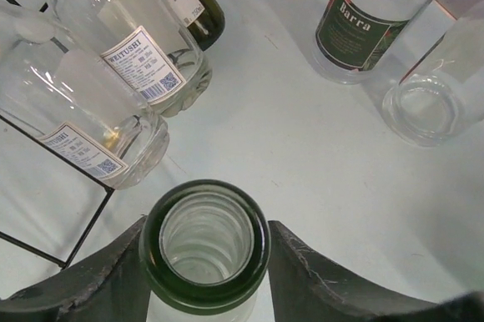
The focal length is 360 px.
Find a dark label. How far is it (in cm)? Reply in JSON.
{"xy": [356, 36], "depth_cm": 37.2}
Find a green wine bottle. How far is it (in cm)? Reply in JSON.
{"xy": [194, 4], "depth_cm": 37.3}
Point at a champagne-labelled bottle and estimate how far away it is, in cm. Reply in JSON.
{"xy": [44, 79], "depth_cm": 27.4}
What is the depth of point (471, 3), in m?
0.546
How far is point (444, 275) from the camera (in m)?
0.383
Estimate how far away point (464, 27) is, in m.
0.325
